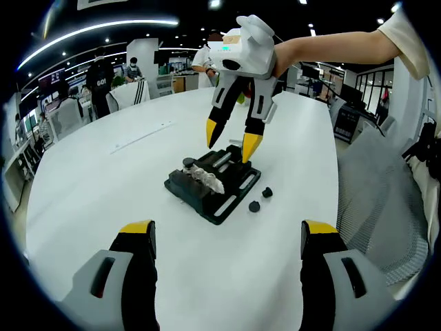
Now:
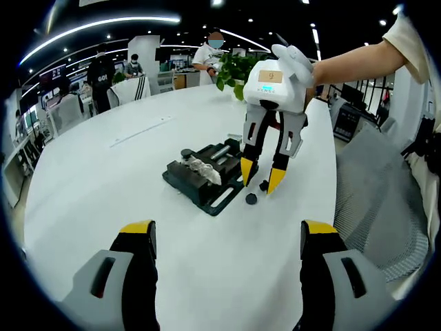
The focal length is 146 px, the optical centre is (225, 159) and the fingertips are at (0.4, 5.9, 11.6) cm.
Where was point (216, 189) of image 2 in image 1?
[219, 198]
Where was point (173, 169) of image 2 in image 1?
[175, 178]
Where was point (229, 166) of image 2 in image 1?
[232, 173]
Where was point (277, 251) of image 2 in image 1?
[279, 257]
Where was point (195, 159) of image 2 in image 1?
[197, 168]
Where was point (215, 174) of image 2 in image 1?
[218, 183]
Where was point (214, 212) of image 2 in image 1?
[218, 220]
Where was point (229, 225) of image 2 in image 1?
[232, 233]
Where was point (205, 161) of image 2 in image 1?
[208, 169]
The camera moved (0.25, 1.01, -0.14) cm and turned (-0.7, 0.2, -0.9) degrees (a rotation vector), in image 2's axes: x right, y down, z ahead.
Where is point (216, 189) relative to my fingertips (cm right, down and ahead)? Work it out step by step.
Match in image 1: (219, 198)
Lens distortion: small
Corrected for the turn = (219, 198) rotated by (0.7, -0.2, 0.9) degrees = (218, 196)
Parallax in y = 196 − 189 = 7 px, too small to triangulate
Estimated depth ≈ 23.1 cm
Right of the camera ≈ -1.6 cm
Down from the camera ≈ 4.9 cm
From the fingertips = (right, down, depth) − fingertips = (-1.6, 4.9, 23.1) − (0.4, 5.9, 11.6) = (-2.0, -1.0, 11.5) cm
Is that point where the fingertips would close? no
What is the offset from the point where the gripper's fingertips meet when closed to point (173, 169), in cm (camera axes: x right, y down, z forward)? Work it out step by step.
Match in image 1: (175, 178)
Lens distortion: small
Corrected for the turn = (175, 178) rotated by (0.7, -0.2, 0.9) degrees = (174, 175)
Parallax in y = 175 − 169 = 6 px, too small to triangulate
Estimated depth ≈ 22.4 cm
Right of the camera ≈ -8.4 cm
Down from the camera ≈ 1.6 cm
From the fingertips = (right, down, depth) − fingertips = (-8.4, 1.6, 22.4) − (0.4, 5.9, 11.6) = (-8.8, -4.3, 10.8) cm
Is that point where the fingertips would close? no
